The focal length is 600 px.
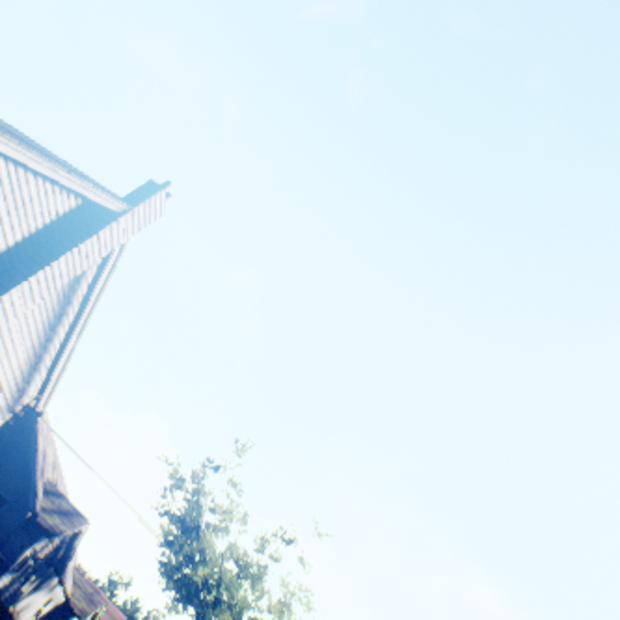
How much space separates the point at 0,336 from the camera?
14.8 metres

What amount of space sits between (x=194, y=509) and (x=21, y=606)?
38.2 ft

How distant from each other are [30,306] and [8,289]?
1.02m

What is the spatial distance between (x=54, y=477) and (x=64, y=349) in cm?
2401

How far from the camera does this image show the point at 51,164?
12.2 metres

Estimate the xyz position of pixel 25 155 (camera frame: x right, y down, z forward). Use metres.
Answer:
(-6.11, -3.29, 11.55)

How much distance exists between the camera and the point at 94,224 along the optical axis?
15134mm

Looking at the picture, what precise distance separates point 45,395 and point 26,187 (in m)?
7.47

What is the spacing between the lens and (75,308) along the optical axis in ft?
55.8

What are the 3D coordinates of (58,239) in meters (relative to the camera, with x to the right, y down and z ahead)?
(-6.64, -1.86, 14.58)

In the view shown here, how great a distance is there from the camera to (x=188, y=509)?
4096 cm

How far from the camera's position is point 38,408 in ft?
57.7

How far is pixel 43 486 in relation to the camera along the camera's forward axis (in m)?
32.2

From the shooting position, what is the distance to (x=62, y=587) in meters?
39.0

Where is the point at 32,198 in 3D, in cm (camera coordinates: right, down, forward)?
(-662, -265, 1299)

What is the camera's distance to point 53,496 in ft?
106
